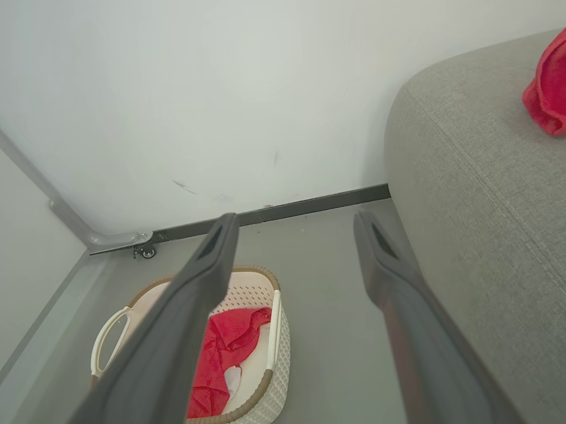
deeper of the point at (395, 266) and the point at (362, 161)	point at (362, 161)
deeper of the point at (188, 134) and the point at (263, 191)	point at (263, 191)
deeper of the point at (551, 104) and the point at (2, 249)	point at (2, 249)
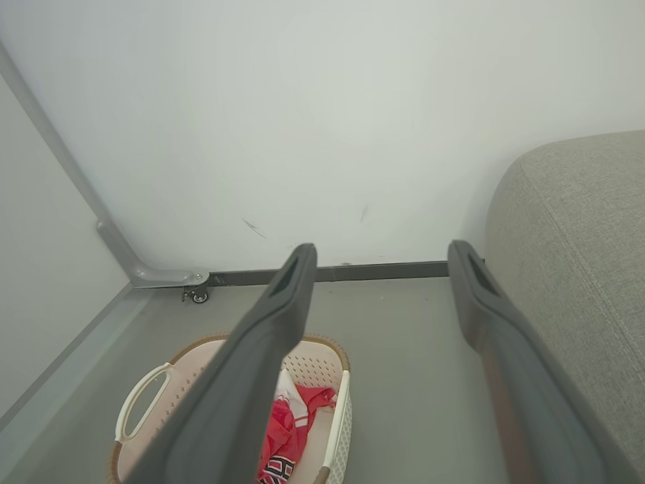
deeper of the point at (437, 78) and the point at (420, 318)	point at (420, 318)
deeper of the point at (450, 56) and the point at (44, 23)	point at (44, 23)
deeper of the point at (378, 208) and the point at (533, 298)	point at (378, 208)
